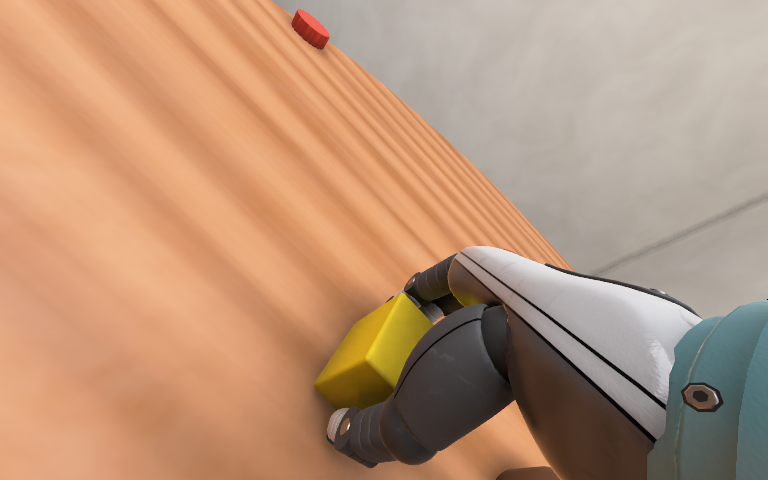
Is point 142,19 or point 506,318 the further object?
point 142,19

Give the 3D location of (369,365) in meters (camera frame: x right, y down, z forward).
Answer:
(-0.006, 0.054, 0.118)

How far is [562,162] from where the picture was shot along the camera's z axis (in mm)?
2024

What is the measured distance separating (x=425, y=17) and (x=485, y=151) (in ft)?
3.365

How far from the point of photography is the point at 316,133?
293 mm

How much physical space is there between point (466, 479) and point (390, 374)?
11.8 cm

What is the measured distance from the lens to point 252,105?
0.817ft

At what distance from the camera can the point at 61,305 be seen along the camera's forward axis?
0.104 m

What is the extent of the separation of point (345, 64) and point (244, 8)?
0.581 feet

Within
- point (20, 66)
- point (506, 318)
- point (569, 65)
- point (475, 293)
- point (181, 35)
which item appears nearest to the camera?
point (506, 318)

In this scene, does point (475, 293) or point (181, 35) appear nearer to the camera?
point (475, 293)

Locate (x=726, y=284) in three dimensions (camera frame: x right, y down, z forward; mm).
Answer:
(1918, 249, 1536)

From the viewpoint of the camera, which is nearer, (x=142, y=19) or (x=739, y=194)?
(x=142, y=19)

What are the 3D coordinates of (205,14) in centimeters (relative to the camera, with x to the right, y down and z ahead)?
(-18.5, -23.4, 28.5)

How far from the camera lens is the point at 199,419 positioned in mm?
111

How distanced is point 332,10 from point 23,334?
105.66 inches

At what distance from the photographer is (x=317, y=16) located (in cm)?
214.1

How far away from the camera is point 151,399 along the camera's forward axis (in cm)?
10.5

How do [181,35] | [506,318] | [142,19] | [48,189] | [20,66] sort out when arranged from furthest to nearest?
[181,35]
[142,19]
[20,66]
[48,189]
[506,318]

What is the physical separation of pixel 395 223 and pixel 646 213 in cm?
254.5

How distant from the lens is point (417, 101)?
217.2 centimetres

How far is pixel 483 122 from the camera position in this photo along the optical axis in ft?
6.829

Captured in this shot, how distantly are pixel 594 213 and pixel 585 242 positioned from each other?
0.829ft
